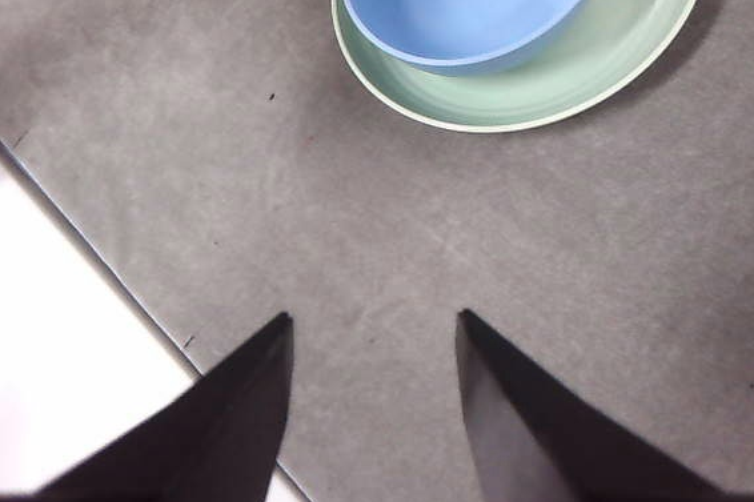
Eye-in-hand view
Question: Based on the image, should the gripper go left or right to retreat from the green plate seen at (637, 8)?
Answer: left

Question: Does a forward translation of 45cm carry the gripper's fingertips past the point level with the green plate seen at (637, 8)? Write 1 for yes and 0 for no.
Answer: 1

